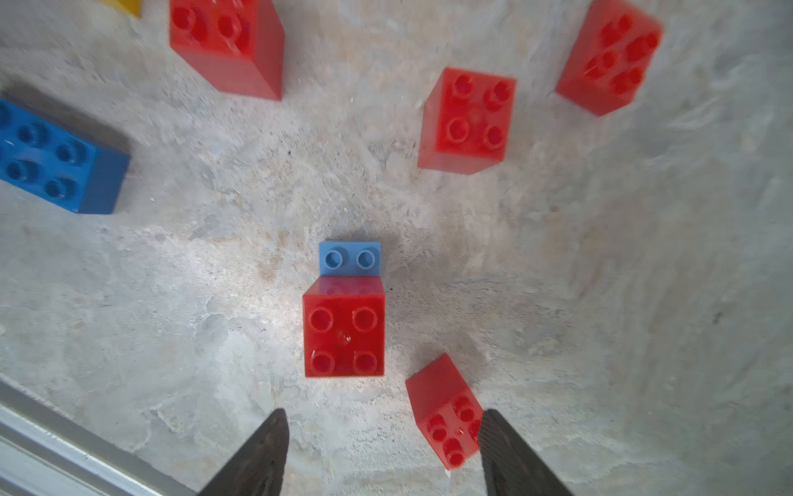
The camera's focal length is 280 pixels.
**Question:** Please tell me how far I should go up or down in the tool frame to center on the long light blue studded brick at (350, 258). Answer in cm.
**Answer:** 2.5 cm up

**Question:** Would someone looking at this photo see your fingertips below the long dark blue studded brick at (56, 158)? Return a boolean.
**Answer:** true

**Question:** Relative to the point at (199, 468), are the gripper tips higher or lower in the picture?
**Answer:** higher

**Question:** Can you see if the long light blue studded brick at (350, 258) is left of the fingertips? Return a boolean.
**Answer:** true

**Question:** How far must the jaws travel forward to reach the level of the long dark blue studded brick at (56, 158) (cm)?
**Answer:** 6.4 cm

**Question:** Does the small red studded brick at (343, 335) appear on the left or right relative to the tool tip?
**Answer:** left

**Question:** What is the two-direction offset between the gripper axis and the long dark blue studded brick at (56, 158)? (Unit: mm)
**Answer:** 146 mm left and 71 mm up

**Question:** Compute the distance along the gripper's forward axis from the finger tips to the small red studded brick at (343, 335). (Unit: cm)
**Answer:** 2.0 cm

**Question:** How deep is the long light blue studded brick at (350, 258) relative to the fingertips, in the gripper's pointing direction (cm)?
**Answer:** 6.5 cm

